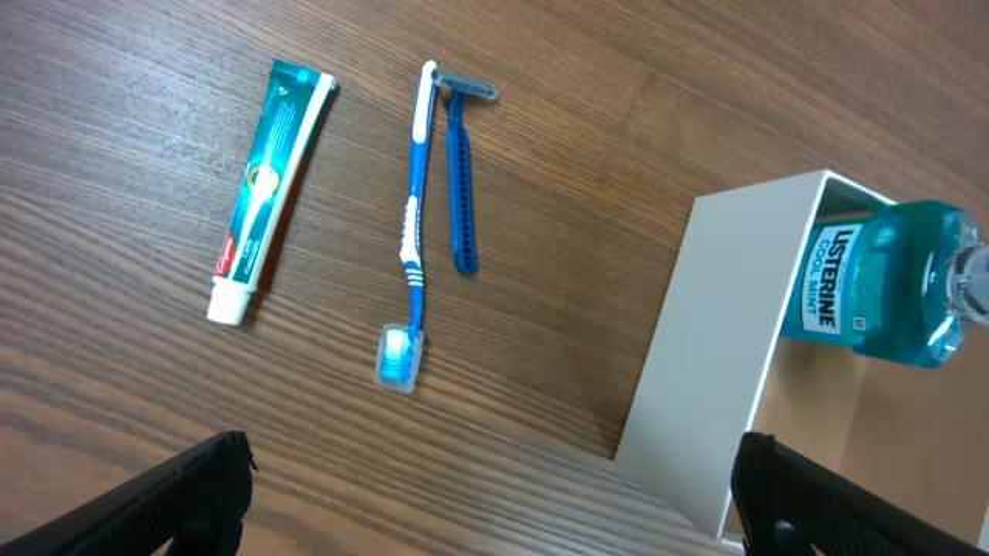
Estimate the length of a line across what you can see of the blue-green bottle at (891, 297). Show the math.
Physical size ≈ 7.4 cm
Edge pixels: (877, 356), (915, 202)
Apparent size = √((915 - 877)² + (356 - 202)²) = 159 px
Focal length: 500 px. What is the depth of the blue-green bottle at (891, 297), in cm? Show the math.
Distance = focal length × physical size / apparent size = 500 × 7.4 / 159 = 23.3 cm
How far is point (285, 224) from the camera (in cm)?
27.8
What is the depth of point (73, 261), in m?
0.254
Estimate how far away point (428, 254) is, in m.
0.297
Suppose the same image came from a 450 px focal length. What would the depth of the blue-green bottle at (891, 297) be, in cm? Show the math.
Distance = focal length × physical size / apparent size = 450 × 7.4 / 159 = 20.9 cm
